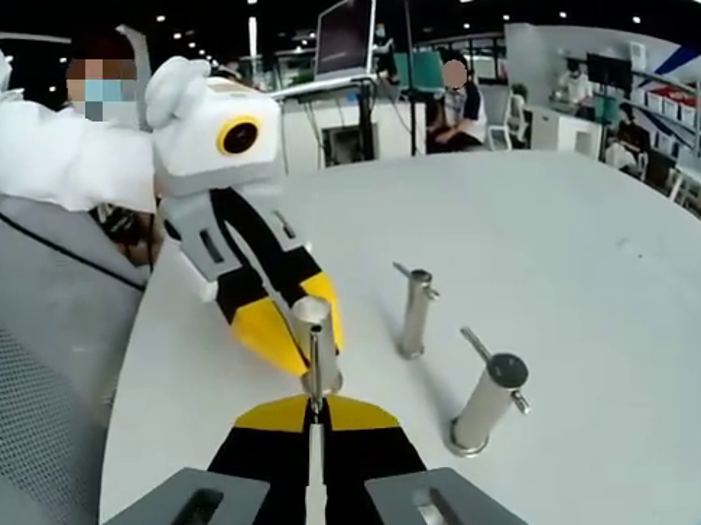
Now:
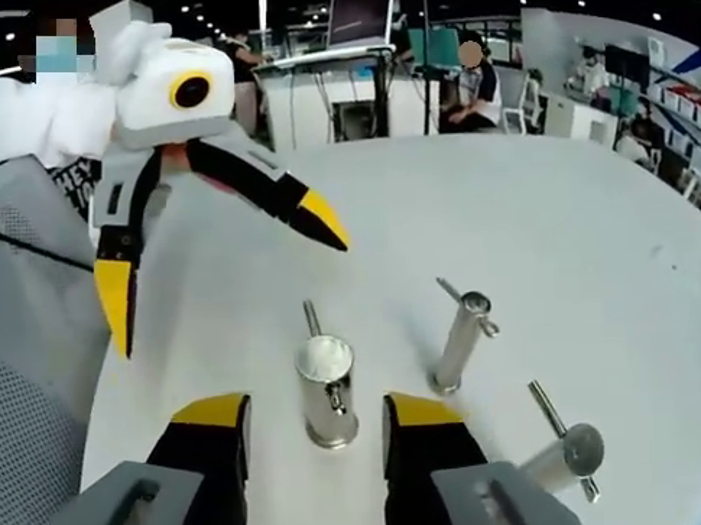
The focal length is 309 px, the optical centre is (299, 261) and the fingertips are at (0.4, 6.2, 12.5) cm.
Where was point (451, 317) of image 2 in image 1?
[404, 291]
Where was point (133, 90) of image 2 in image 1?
[177, 134]
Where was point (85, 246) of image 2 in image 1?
[110, 255]
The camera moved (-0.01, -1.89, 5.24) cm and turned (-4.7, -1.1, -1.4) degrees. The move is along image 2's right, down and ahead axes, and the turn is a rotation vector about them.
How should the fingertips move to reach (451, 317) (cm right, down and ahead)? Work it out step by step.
In image 1: (404, 291)
Lens distortion: too large to triangulate
Depth by eye ~ 18.0 cm
Right of the camera ~ 9.8 cm
Down from the camera ~ 3.6 cm
Offset = (right, down, depth) - fingertips = (9.8, 3.6, 18.0) - (0.4, 6.2, 12.5) = (9.4, -2.6, 5.5) cm
Would closing now pinch that exact spot? no
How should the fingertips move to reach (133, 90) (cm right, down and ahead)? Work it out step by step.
In image 1: (177, 134)
Lens distortion: too large to triangulate
Depth by eye ~ 13.5 cm
Right of the camera ~ -9.3 cm
Down from the camera ~ -9.6 cm
Offset = (right, down, depth) - fingertips = (-9.3, -9.6, 13.5) - (0.4, 6.2, 12.5) = (-9.7, -15.8, 1.0) cm
Would closing now pinch that exact spot? no
